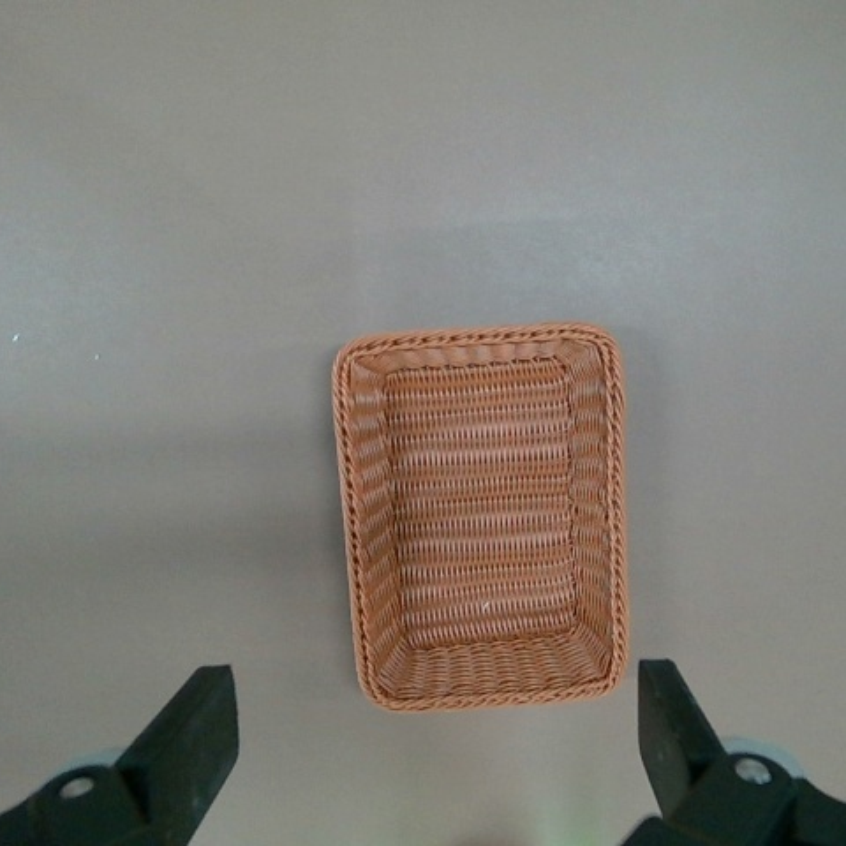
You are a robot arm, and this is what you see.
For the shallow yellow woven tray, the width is 24.0 cm.
